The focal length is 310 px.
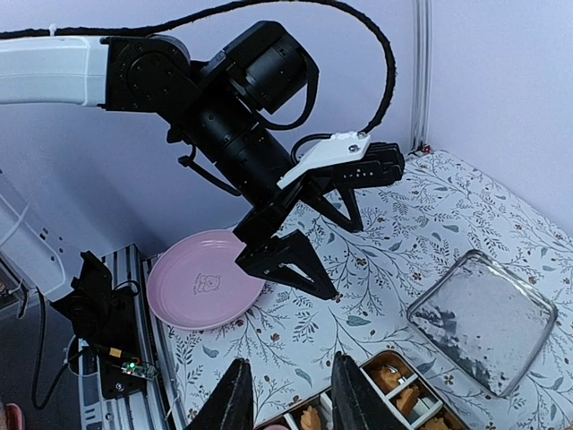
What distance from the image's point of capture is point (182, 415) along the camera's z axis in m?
0.30

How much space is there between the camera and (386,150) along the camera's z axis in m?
0.21

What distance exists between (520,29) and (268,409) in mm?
722

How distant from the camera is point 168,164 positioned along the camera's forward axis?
525mm

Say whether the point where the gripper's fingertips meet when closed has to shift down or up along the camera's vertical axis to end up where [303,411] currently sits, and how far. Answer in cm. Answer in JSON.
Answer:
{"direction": "down", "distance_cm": 15.2}

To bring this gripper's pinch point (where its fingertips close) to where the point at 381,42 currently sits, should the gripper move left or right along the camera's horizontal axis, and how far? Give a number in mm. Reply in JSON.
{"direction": "right", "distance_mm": 71}

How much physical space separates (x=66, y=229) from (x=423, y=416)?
642 millimetres

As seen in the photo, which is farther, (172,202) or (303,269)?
(172,202)

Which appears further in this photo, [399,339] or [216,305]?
[216,305]

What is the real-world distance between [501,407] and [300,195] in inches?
13.53

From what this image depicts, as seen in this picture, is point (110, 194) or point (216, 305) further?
point (110, 194)

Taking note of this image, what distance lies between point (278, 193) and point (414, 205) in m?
0.40

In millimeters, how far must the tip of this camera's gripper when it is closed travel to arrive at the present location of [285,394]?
278

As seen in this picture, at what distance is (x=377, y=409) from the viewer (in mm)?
60

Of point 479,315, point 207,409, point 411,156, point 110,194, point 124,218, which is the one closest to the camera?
point 207,409

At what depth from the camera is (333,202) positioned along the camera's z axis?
590mm

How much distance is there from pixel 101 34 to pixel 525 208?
0.71m

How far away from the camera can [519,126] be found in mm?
468

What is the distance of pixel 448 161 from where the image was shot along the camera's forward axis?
2.138ft

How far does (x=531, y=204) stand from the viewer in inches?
19.55

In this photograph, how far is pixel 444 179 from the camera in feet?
1.96

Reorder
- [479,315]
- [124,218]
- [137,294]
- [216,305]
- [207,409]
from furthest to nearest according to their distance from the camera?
[124,218], [137,294], [216,305], [479,315], [207,409]

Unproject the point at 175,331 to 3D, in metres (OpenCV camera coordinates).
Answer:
(-0.163, 0.173, 0.403)

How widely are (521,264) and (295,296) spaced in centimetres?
37.7

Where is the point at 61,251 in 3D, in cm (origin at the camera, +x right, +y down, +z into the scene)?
(-26.2, 4.4, 28.5)

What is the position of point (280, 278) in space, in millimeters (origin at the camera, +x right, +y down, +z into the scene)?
(-6, 55, 256)

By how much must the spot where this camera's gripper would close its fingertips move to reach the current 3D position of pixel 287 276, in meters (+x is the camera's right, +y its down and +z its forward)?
(-0.001, 0.002, 0.163)
